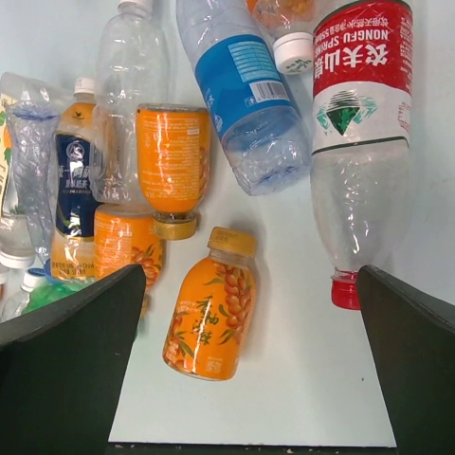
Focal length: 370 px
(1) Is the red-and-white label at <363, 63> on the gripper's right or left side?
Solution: right
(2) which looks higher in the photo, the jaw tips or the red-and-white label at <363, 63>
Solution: the red-and-white label at <363, 63>
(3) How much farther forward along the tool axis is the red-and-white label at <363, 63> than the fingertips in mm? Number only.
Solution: 129
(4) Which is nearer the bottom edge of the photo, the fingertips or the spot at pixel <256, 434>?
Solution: the spot at pixel <256, 434>
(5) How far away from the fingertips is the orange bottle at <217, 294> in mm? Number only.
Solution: 147
